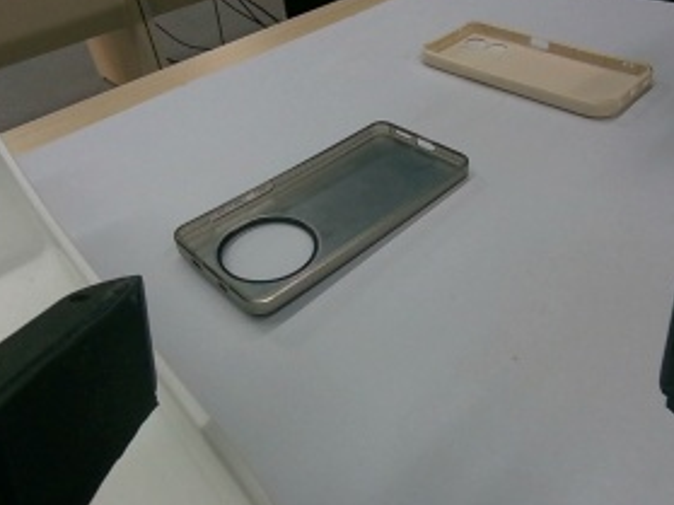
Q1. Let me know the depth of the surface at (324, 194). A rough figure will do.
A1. 12 inches

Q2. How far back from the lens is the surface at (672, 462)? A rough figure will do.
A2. 7 inches

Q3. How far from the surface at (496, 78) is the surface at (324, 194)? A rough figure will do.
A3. 7 inches

